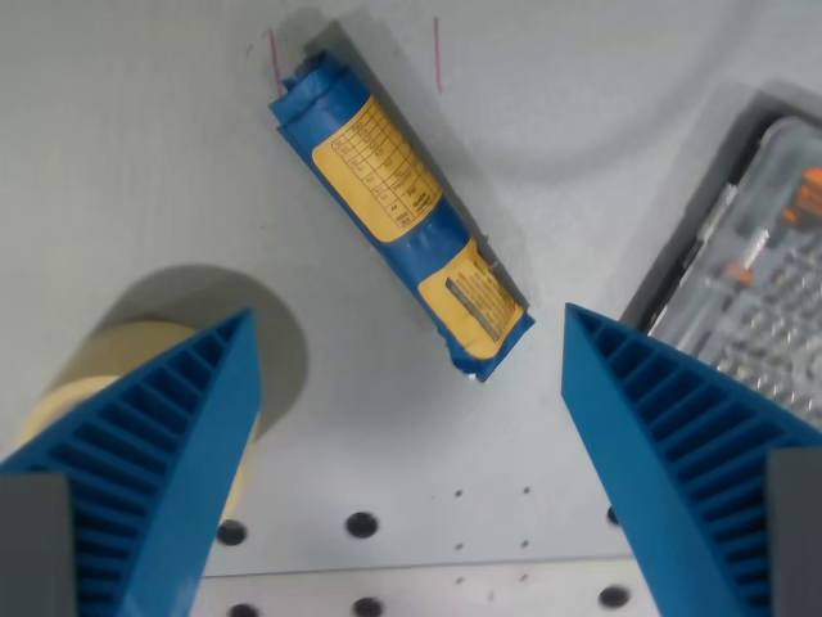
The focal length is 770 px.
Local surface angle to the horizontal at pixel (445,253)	10 degrees
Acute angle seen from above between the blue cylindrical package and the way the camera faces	32 degrees
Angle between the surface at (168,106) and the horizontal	0 degrees
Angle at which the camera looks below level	65 degrees
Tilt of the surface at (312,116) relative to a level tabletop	21 degrees
